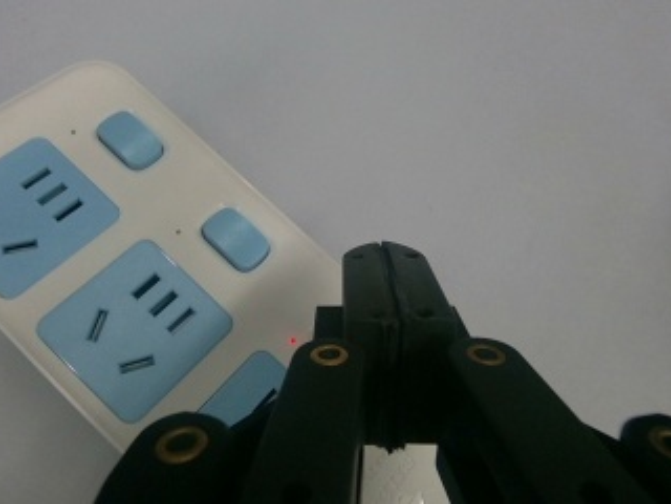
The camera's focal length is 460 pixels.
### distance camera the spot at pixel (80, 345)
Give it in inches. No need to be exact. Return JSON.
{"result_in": 4}

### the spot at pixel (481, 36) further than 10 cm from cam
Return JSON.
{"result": true}

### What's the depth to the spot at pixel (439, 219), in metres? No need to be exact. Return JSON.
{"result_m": 0.18}

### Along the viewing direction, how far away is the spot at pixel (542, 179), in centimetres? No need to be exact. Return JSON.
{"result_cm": 19}

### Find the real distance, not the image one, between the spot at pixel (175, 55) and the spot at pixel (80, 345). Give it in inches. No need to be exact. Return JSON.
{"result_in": 5}

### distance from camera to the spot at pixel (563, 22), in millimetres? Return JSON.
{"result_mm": 232}

